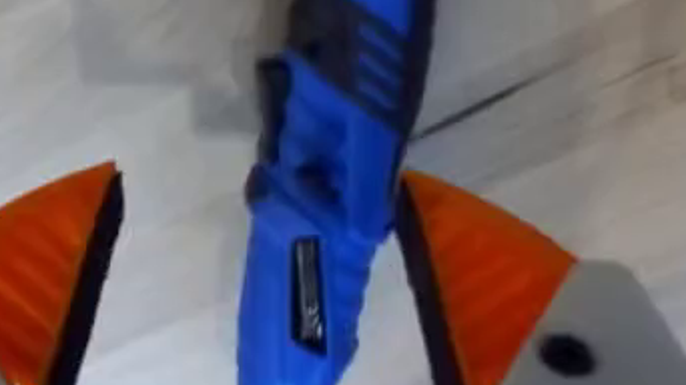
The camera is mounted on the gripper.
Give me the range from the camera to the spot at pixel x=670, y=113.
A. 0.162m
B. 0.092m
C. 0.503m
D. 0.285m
D
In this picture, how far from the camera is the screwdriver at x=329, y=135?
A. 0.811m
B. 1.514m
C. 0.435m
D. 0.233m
D
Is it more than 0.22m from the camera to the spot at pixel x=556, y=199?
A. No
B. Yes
B
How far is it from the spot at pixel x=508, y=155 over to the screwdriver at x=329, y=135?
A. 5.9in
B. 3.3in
B
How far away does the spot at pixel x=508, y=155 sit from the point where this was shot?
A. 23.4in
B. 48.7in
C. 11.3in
C
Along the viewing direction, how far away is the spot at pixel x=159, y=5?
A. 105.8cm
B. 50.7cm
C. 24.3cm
C
